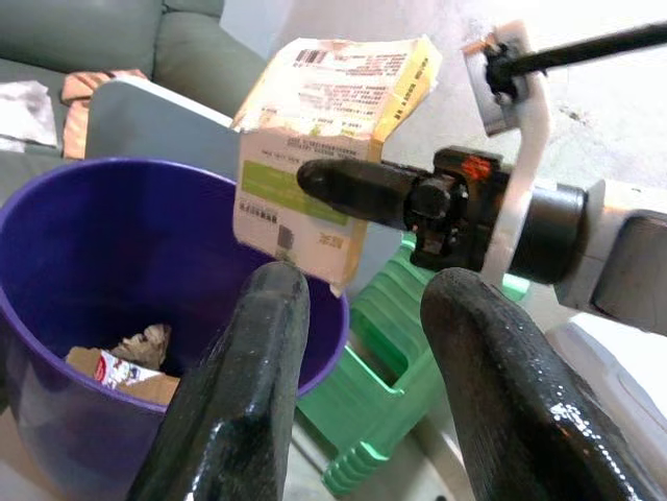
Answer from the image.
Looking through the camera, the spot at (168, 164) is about 43.4 cm away.
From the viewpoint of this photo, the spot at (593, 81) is 82.9 cm away.
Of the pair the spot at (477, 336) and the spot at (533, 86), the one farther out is the spot at (533, 86).
